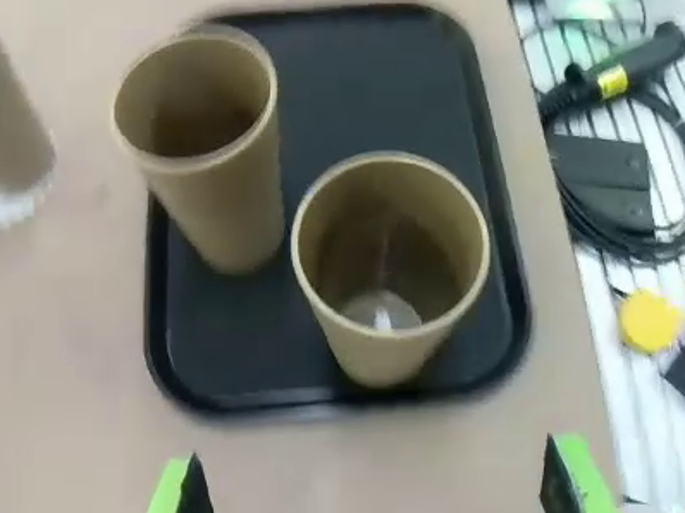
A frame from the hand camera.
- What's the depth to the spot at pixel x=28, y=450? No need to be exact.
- Approx. 381 mm
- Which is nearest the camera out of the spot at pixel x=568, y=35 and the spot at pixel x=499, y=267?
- The spot at pixel x=499, y=267
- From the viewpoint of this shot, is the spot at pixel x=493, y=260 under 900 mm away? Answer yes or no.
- Yes
